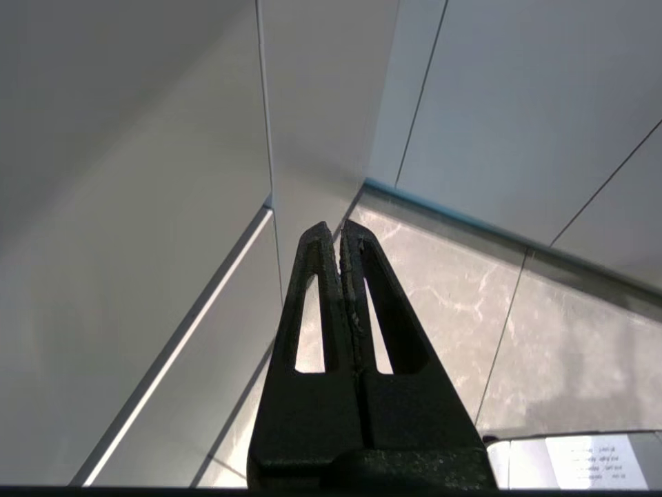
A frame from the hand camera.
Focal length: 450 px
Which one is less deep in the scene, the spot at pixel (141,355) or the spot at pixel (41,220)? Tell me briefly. Closer: the spot at pixel (41,220)
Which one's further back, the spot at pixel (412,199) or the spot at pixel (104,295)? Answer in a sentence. The spot at pixel (412,199) is more distant.
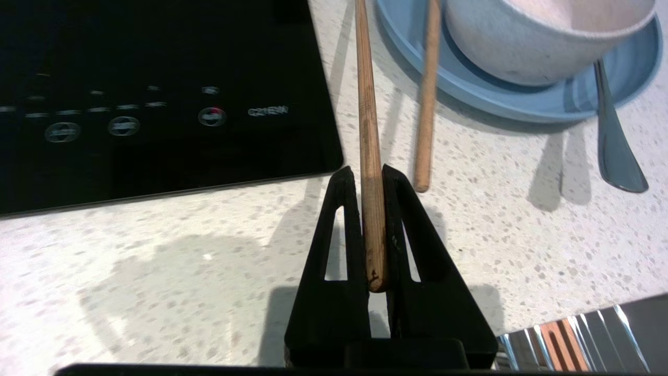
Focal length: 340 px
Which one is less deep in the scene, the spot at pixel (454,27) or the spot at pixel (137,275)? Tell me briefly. Closer: the spot at pixel (137,275)
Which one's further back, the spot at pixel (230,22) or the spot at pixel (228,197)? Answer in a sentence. The spot at pixel (230,22) is more distant.
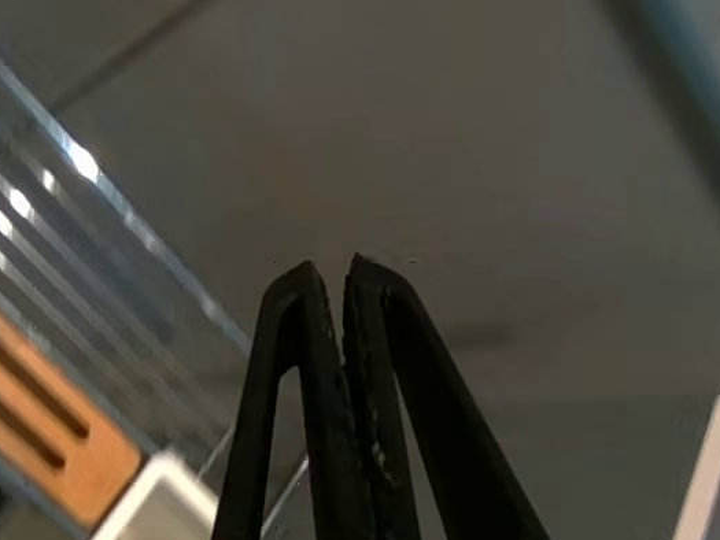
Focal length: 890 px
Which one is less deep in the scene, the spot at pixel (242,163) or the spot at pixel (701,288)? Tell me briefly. Closer: the spot at pixel (701,288)
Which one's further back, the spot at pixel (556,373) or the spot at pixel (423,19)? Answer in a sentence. The spot at pixel (556,373) is more distant.
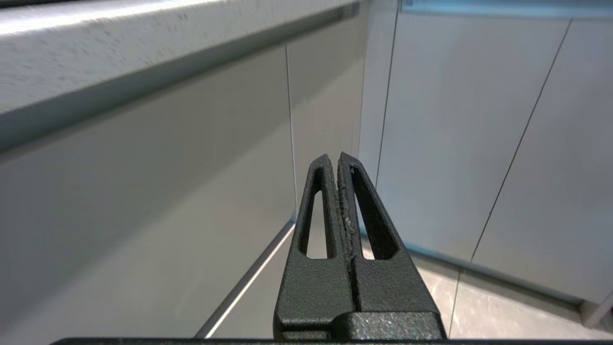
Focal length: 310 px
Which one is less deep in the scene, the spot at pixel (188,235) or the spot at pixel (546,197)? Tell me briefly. Closer: the spot at pixel (188,235)
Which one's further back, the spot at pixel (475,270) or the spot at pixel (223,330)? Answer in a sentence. The spot at pixel (475,270) is more distant.
